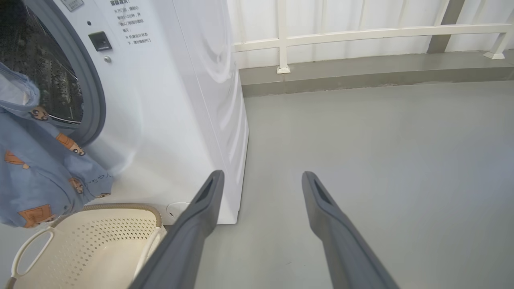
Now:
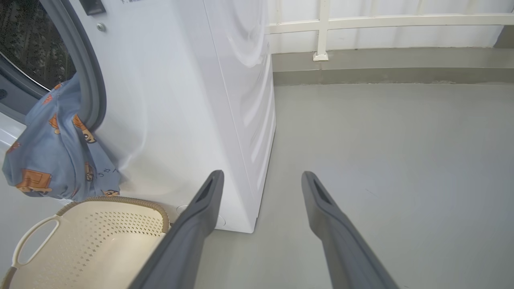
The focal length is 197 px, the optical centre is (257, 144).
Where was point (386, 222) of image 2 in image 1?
[344, 200]
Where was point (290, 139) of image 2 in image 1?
[262, 142]
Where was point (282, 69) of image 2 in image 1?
[250, 82]
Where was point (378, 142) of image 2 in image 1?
[336, 138]
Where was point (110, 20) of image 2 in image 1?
[115, 54]
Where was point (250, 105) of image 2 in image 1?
[224, 113]
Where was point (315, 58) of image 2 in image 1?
[278, 71]
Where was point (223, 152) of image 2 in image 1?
[204, 149]
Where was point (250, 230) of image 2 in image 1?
[233, 222]
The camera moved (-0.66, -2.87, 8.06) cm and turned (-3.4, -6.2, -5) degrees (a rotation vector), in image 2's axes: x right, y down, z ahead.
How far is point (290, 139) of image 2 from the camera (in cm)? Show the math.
In image 1: (262, 142)
Lens distortion: small
With the camera's turn undone = (262, 142) rotated by (3.4, 6.2, 5) degrees = (284, 132)
Disparity in y = 132 − 139 = -7 px, too small to triangulate
Depth by eye ≈ 66.3 cm
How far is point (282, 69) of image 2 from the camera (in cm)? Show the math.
In image 1: (250, 82)
Lens distortion: small
With the camera's turn undone = (250, 82) rotated by (3.4, 6.2, 5) degrees = (277, 69)
Disparity in x = 277 − 282 = -5 px, too small to triangulate
Depth by eye ≈ 88.9 cm
